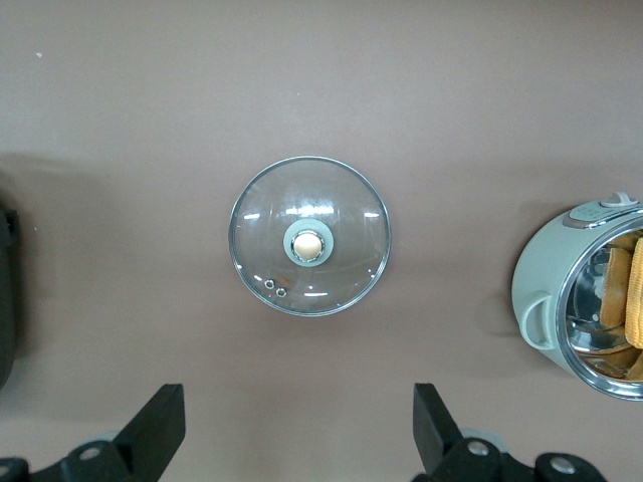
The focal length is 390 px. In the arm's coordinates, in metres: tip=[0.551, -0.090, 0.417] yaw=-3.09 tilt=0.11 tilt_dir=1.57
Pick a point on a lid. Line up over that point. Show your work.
Lid: at (308, 235)
Going straight down, the gripper lands at: (318, 237)
Gap right in the picture ≈ -0.013 m
Gap up in the picture ≈ 0.004 m
Picture right, in the arm's axes = (cos(yaw), sin(yaw)) = (cos(-3.09), sin(-3.09)) = (-0.999, -0.052)
Picture up, in the arm's axes = (-sin(yaw), cos(yaw)) = (0.052, -0.999)
Move = gap right × picture right + gap up × picture up = -0.013 × (-0.999, -0.052) + 0.004 × (0.052, -0.999) = (0.013, -0.003) m
New position = tip + move = (0.551, -0.090) + (0.013, -0.003) = (0.564, -0.093) m
Length of the move = √(0.013² + (-0.003)²) = 0.013 m
Lined up already (within 0.02 m)? 0.013 < 0.02, so yes
